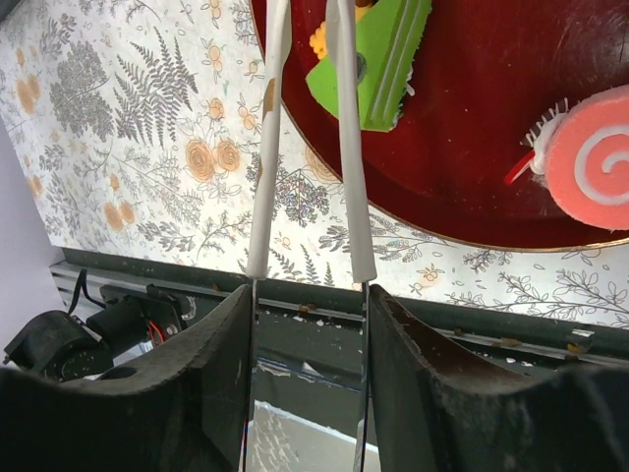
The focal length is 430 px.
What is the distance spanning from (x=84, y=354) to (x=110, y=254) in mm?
153

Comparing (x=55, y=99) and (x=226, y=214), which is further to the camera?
(x=55, y=99)

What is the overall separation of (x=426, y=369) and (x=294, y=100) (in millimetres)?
236

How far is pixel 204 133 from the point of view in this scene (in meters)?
0.379

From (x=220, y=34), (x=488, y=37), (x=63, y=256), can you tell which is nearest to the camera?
(x=488, y=37)

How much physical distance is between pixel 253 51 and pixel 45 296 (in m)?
0.672

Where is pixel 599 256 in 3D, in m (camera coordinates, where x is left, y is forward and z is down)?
(-0.150, 0.223, 0.011)

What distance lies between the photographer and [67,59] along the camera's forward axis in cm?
47.8

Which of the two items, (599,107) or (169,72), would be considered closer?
(599,107)

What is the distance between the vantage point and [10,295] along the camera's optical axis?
71.7cm

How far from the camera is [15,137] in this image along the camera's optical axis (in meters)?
0.652

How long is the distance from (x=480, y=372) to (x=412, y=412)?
0.019 meters

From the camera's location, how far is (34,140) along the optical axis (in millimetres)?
611

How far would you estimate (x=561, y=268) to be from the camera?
0.776ft

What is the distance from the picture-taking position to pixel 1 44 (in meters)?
0.568

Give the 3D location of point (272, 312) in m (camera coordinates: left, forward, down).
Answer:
(0.040, 0.410, 0.074)

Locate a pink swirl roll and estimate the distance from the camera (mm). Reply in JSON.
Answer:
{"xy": [623, 158], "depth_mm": 171}

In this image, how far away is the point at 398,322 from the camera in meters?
0.104
